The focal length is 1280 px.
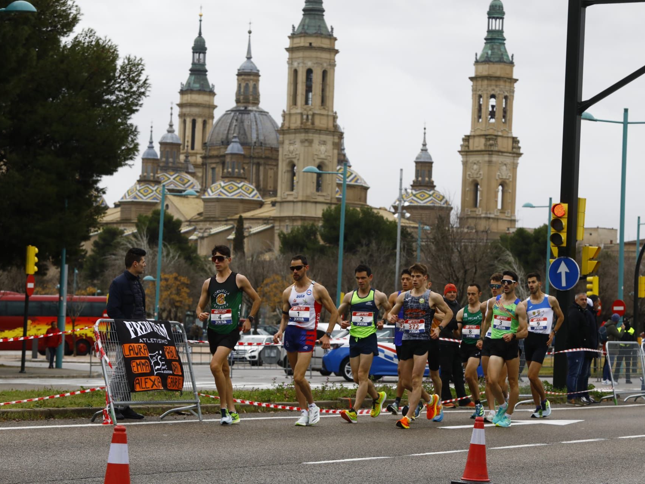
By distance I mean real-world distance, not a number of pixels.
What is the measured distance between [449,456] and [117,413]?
4246 mm

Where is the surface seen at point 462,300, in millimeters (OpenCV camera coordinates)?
(6180, 2598, 56659)

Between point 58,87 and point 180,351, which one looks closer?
point 180,351

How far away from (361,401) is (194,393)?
1903 mm

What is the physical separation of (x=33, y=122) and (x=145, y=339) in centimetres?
1739

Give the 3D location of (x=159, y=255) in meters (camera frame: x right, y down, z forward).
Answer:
(-7.09, 0.58, 55.82)

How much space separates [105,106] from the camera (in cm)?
3218

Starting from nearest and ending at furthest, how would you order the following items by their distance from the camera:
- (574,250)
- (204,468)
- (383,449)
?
(204,468)
(383,449)
(574,250)

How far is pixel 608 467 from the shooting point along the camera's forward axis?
447 inches

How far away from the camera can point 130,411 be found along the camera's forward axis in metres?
14.0

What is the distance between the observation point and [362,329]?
48.1ft

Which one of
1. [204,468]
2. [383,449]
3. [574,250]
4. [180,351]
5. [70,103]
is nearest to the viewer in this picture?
[204,468]

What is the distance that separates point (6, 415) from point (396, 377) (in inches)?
643

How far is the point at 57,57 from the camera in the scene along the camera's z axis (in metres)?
30.9

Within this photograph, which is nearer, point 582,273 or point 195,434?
point 195,434

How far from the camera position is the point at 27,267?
1105 inches

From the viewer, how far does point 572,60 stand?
64.7 feet

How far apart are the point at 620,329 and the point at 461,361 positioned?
13320 millimetres

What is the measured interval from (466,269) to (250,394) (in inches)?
1392

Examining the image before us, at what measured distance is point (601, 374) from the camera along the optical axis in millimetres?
30372

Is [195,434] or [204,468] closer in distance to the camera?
[204,468]

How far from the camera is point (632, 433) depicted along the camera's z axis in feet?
49.0

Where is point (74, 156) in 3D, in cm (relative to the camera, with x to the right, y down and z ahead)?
(-585, -201, 3036)
